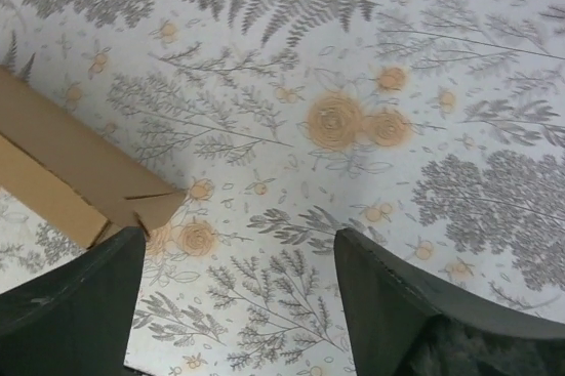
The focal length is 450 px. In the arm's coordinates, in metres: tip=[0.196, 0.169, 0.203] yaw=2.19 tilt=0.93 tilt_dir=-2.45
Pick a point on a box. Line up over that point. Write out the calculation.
Box: at (56, 166)
Where the gripper would land: (264, 220)
Offset right in the image ≈ -0.104 m
Offset up in the image ≈ 0.032 m
Image right, in the arm's axes = (cos(yaw), sin(yaw)) = (cos(2.19), sin(2.19)) = (-0.580, 0.814)
Image up, in the arm's axes = (-sin(yaw), cos(yaw)) = (-0.814, -0.580)
Move = offset right · image right + offset up · image up = -0.104 · (-0.580, 0.814) + 0.032 · (-0.814, -0.580) = (0.034, -0.103) m
Target = tip + move = (0.196, 0.169) + (0.034, -0.103) = (0.230, 0.066) m
Distance to move = √(0.034² + (-0.103)²) = 0.108 m
Lined up before the move (within 0.02 m)? 0.108 ≥ 0.02, so no
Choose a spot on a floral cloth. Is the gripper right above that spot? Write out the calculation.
Floral cloth: at (398, 86)
Where the gripper would land: (264, 220)
Offset right in the image ≈ 0.105 m
Offset up in the image ≈ 0.104 m
Image right, in the arm's axes = (cos(yaw), sin(yaw)) = (cos(2.19), sin(2.19)) = (-0.580, 0.814)
Image up, in the arm's axes = (-sin(yaw), cos(yaw)) = (-0.814, -0.580)
Move = offset right · image right + offset up · image up = 0.105 · (-0.580, 0.814) + 0.104 · (-0.814, -0.580) = (-0.146, 0.025) m
Target = tip + move = (0.196, 0.169) + (-0.146, 0.025) = (0.050, 0.194) m
Distance to move = √((-0.146)² + 0.025²) = 0.148 m
Lined up (within 0.02 m)? 0.148 ≥ 0.02, so no
